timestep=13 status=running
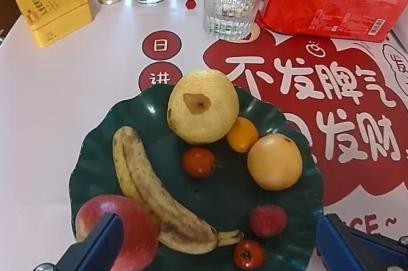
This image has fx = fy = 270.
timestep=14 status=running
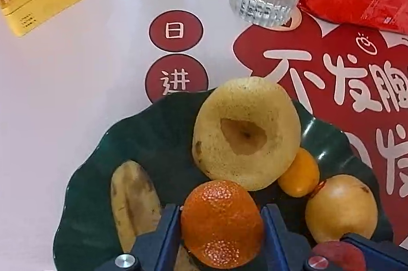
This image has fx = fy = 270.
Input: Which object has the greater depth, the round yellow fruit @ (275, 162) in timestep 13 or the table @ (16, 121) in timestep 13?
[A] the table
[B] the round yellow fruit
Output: A
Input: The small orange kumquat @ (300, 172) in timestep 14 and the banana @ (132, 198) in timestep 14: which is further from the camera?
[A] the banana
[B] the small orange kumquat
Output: B
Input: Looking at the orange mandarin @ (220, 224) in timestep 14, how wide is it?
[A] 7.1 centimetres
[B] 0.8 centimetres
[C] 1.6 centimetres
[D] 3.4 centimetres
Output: D
